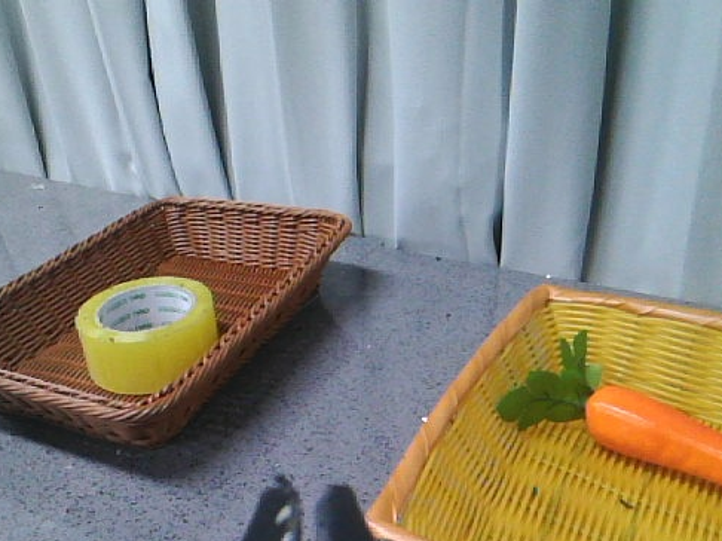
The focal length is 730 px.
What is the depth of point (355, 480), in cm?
48.8
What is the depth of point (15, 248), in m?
0.883
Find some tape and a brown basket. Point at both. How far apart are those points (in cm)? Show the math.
Tape: pixel (171, 326), depth ≈ 55.8 cm
Brown basket: pixel (260, 256), depth ≈ 75.0 cm
Difference in the image plane ≈ 9.6 cm
Depth difference = 75.0 − 55.8 = 19.2 cm
Distance = √(difference in the image plane² + depth difference²) = √(9.6² + 19.2²) = 21.5 cm
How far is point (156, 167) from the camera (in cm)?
93.7
